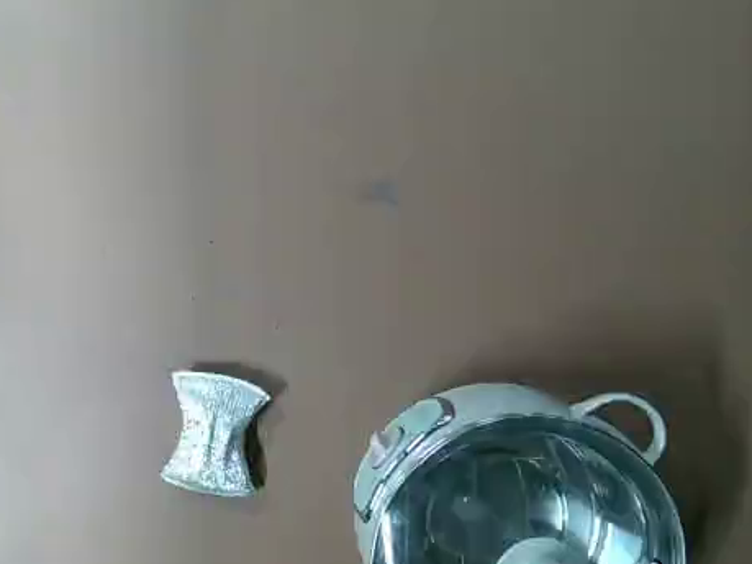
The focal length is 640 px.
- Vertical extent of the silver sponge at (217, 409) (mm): 15
